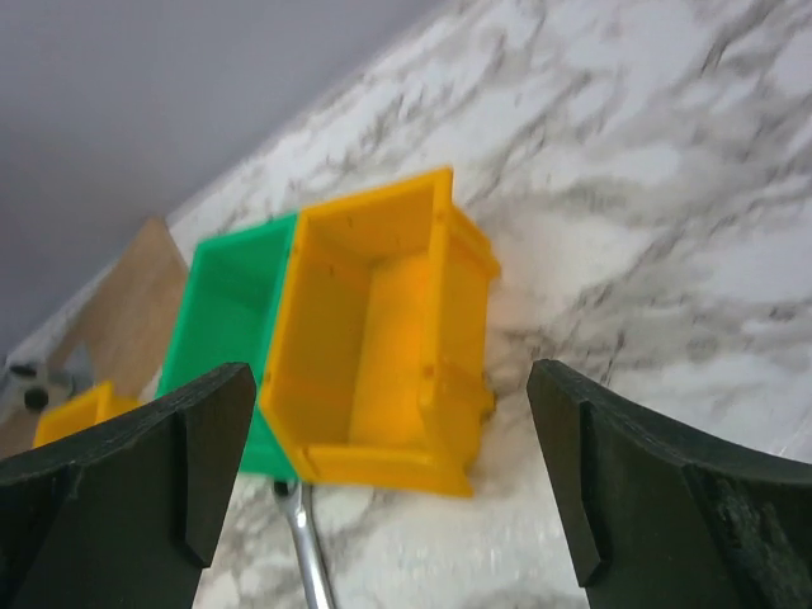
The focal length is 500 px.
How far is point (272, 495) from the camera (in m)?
0.38
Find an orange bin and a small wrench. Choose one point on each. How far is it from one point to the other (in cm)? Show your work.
Orange bin: pixel (376, 399), depth ≈ 35.0 cm
Small wrench: pixel (294, 495), depth ≈ 35.2 cm
Offset across the image ≈ 9.0 cm
Depth offset = 35.2 - 35.0 = 0.2 cm
Total distance = √(offset across the image² + depth offset²) = √(9.0² + 0.2²) = 9.0 cm
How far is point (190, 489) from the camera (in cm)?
10.7
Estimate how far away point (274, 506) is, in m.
0.37
